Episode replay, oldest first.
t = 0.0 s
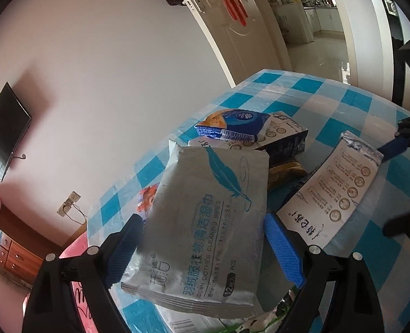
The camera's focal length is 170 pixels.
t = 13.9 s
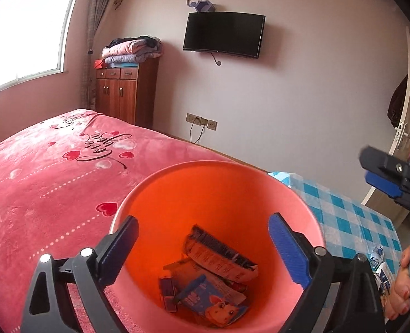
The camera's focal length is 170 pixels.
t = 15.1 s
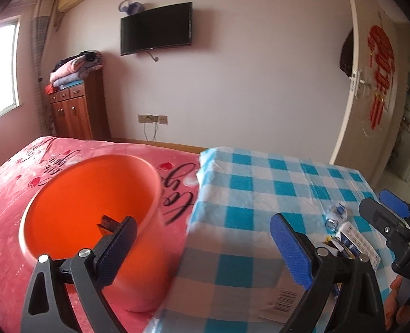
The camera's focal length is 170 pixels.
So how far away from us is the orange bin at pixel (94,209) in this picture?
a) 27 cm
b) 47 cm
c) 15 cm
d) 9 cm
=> a) 27 cm
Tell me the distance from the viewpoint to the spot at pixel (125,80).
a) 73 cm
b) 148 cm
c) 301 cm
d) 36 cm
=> b) 148 cm
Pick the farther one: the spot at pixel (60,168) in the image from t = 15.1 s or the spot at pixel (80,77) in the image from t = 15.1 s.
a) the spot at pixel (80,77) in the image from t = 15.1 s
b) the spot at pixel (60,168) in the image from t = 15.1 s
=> a) the spot at pixel (80,77) in the image from t = 15.1 s
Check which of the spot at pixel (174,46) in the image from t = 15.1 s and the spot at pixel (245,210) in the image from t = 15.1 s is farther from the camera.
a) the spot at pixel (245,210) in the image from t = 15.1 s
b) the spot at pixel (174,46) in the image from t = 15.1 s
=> b) the spot at pixel (174,46) in the image from t = 15.1 s
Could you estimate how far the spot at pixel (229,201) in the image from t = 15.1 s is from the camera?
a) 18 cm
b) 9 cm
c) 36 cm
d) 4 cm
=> c) 36 cm
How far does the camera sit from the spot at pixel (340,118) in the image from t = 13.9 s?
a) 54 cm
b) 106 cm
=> b) 106 cm
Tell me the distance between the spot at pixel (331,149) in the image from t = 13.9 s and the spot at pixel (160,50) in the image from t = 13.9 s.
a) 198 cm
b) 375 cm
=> a) 198 cm
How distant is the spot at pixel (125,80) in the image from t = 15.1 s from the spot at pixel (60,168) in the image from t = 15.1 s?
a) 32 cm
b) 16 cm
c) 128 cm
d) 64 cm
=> c) 128 cm
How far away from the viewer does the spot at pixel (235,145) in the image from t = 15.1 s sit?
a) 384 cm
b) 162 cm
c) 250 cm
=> b) 162 cm
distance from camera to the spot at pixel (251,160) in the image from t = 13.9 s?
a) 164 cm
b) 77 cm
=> a) 164 cm
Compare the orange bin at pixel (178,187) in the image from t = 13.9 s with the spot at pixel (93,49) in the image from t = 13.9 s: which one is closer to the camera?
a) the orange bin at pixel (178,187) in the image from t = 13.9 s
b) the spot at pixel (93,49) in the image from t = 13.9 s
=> a) the orange bin at pixel (178,187) in the image from t = 13.9 s
